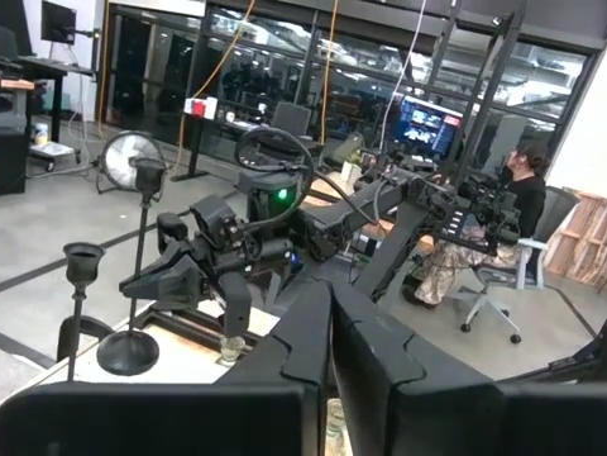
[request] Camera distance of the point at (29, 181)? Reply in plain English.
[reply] Maybe 344.8 cm.
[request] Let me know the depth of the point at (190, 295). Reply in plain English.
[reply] It's about 46.2 cm away.
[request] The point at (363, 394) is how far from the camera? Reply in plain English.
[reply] I'd say 7.5 cm.
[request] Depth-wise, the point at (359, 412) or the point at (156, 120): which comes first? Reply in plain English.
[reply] The point at (359, 412), it seems.
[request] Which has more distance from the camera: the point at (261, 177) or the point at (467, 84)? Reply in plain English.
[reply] The point at (467, 84), by depth.
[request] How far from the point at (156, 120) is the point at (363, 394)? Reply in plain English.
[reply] Looks like 494.0 cm.
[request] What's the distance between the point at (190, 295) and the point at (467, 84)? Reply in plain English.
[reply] It's about 372.7 cm.
